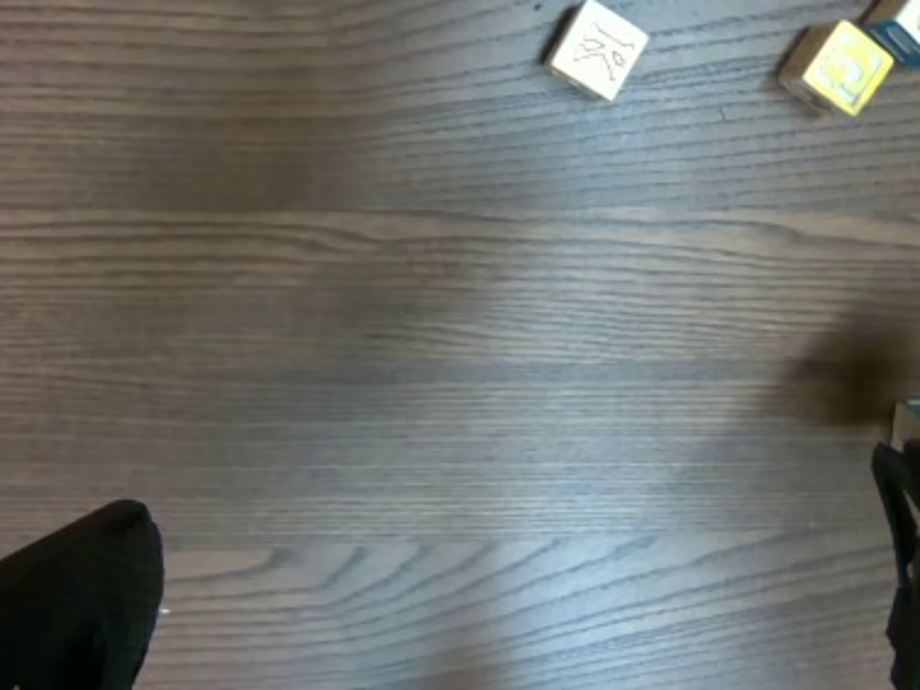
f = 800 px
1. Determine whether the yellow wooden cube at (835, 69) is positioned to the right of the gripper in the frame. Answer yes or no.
yes
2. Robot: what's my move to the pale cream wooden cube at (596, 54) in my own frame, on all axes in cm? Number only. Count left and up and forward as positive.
[-1.3, +0.9, +24.9]
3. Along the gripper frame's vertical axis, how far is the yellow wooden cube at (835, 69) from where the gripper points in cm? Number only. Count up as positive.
+0.2
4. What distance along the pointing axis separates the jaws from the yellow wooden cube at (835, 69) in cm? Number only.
25.9
